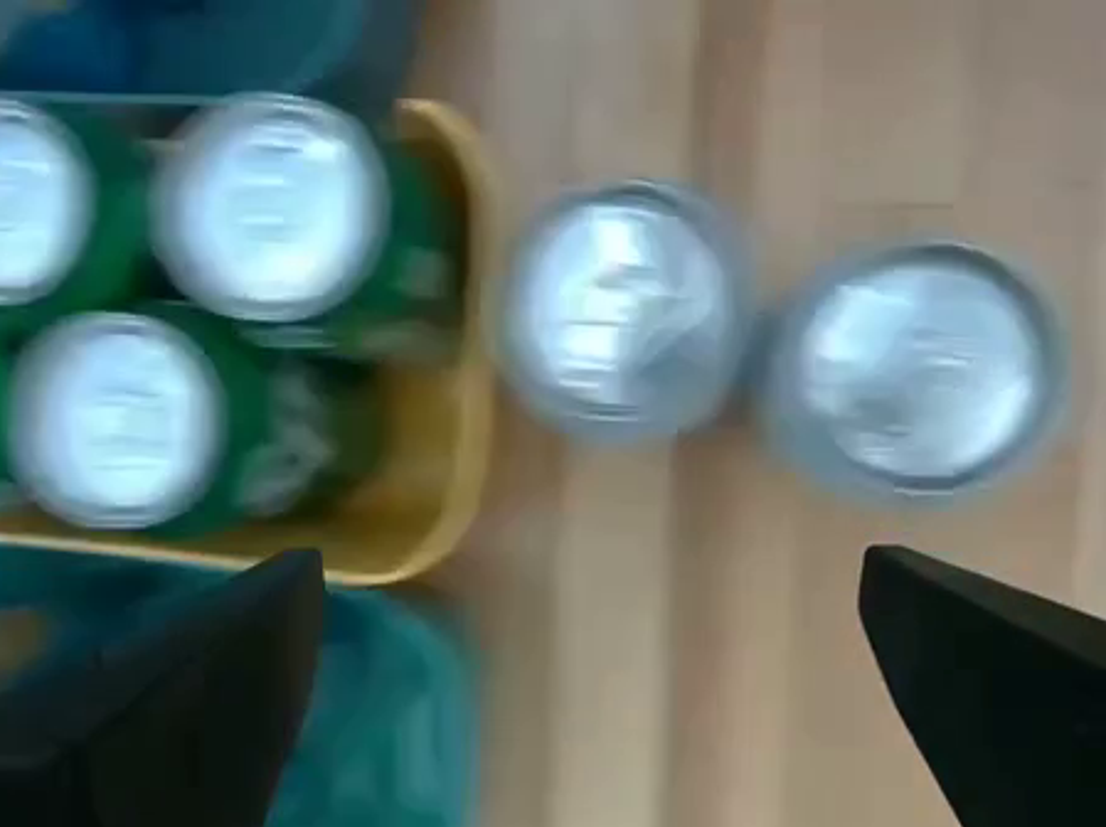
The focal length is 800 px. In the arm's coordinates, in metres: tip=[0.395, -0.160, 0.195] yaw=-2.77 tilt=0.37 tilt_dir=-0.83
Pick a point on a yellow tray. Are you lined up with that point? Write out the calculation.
Yellow tray: at (390, 532)
Going straight down, the gripper lands at: (628, 498)
Error right in the image ≈ -0.085 m
Error up in the image ≈ -0.011 m
Image right, in the arm's axes = (cos(yaw), sin(yaw)) = (cos(-2.77), sin(-2.77)) = (-0.932, -0.363)
Image up, in the arm's axes = (-sin(yaw), cos(yaw)) = (0.363, -0.932)
Move = error right × image right + error up × image up = -0.085 × (-0.932, -0.363) + (-0.011) × (0.363, -0.932) = (0.075, 0.041) m
New position = tip + move = (0.395, -0.160) + (0.075, 0.041) = (0.470, -0.119) m
Distance to move = √(0.075² + 0.041²) = 0.085 m
Lined up (within 0.02 m)? 0.085 ≥ 0.02, so no
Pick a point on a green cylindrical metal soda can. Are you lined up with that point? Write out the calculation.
Green cylindrical metal soda can: at (18, 180)
Going straight down, the gripper lands at: (628, 498)
Error right in the image ≈ -0.158 m
Error up in the image ≈ 0.091 m
Image right, in the arm's axes = (cos(yaw), sin(yaw)) = (cos(-2.77), sin(-2.77)) = (-0.932, -0.363)
Image up, in the arm's axes = (-sin(yaw), cos(yaw)) = (0.363, -0.932)
Move = error right × image right + error up × image up = -0.158 × (-0.932, -0.363) + 0.091 × (0.363, -0.932) = (0.180, -0.027) m
New position = tip + move = (0.395, -0.160) + (0.180, -0.027) = (0.575, -0.187) m
Distance to move = √(0.180² + (-0.027)²) = 0.182 m
Lined up (within 0.02 m)? 0.182 ≥ 0.02, so no
